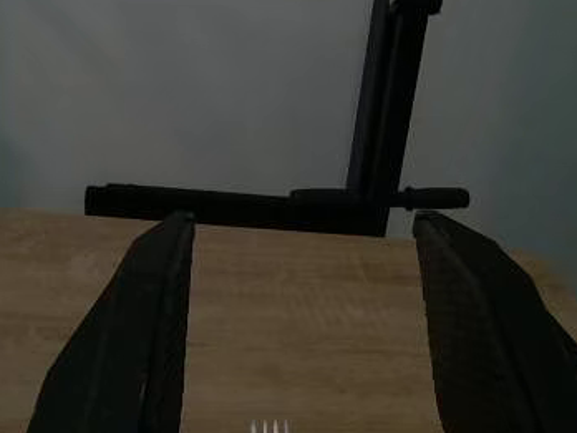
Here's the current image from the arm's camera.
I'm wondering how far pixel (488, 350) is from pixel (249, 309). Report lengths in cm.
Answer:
35.2
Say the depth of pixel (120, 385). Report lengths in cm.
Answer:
7.0
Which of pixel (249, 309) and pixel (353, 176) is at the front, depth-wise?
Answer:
pixel (249, 309)
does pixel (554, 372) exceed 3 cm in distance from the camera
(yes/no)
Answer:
yes
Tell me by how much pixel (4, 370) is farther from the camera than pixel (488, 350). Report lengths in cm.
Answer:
26.6
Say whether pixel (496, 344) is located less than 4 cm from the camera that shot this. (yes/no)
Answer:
no
